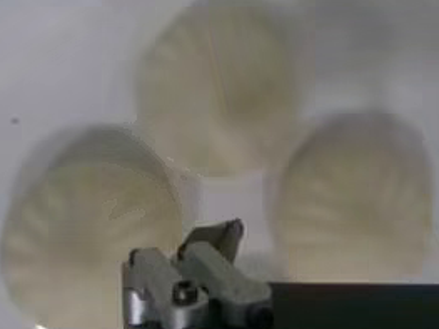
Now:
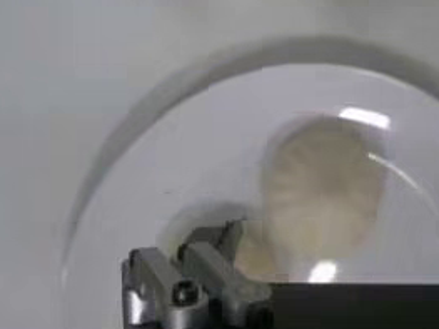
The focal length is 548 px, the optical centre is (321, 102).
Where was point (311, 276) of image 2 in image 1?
[226, 204]
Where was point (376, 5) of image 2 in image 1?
out of view
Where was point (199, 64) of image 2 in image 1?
out of view
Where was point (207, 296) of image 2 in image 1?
on the gripper
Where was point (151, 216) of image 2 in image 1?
out of view
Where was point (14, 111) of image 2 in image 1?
out of view
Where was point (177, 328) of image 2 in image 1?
on the gripper
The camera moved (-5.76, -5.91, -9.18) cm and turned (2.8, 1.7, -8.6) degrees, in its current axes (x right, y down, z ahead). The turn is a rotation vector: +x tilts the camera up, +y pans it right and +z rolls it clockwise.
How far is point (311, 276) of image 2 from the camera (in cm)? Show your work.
In image 1: (226, 204)
Lens distortion: small
With the camera's turn undone = (226, 204) rotated by (-2.8, -1.7, 8.6) degrees = (192, 216)
Parallax in x = 192 − 311 = -119 px
Pixels from centre = 192 − 321 = -129 px
Depth = (focal length × move right − pixels from centre × move ahead) ÷ parallax = (548 × (-5.76) − (-129) × (-9.18)) ÷ (-119) = (-3156.48 − 1184.22) ÷ (-119) = -4340.7 ÷ (-119) = 36.5 cm
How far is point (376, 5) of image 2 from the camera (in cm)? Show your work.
In image 1: out of view, so can't triangulate
Estimated depth ≈ 38.9 cm
